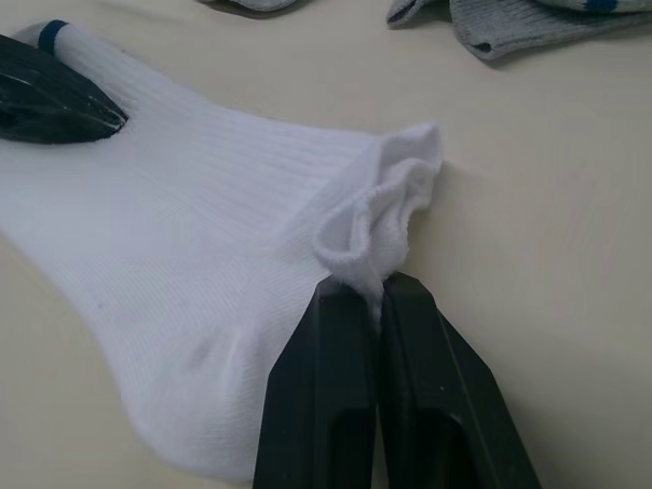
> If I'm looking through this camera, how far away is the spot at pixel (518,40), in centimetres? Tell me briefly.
The depth of the spot at pixel (518,40) is 13.5 centimetres.
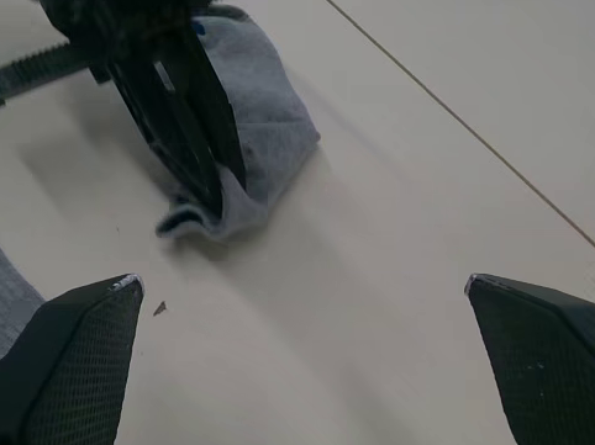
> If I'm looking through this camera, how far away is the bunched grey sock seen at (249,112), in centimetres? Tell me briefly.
The depth of the bunched grey sock seen at (249,112) is 23.4 centimetres.
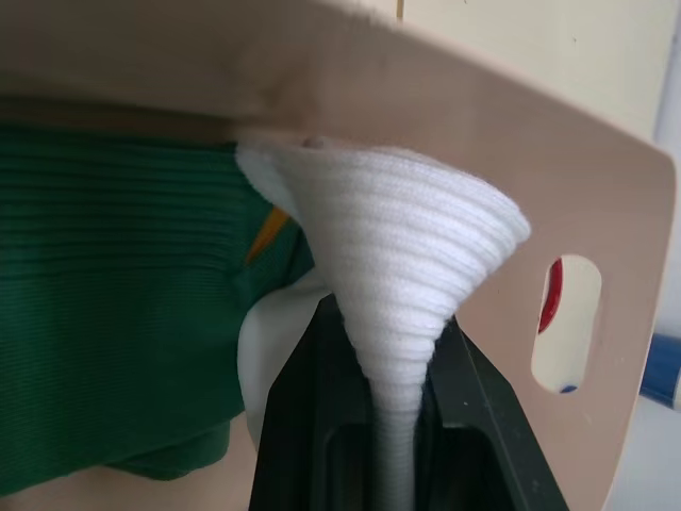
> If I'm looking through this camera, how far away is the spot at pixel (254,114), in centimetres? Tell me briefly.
The depth of the spot at pixel (254,114) is 10.5 centimetres.
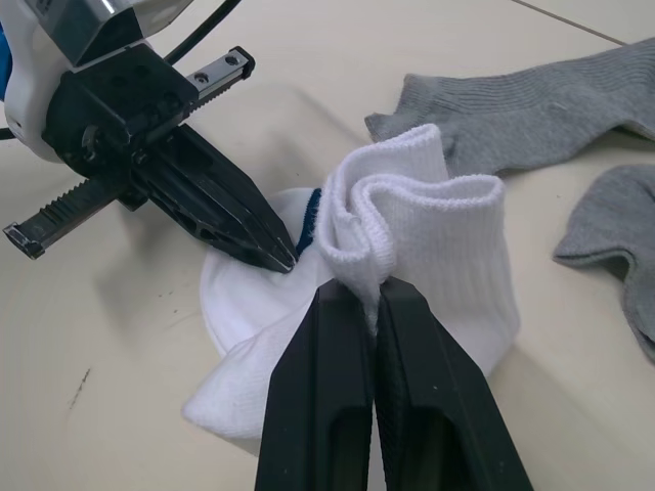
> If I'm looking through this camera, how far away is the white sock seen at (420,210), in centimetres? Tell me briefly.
The depth of the white sock seen at (420,210) is 9.3 centimetres.
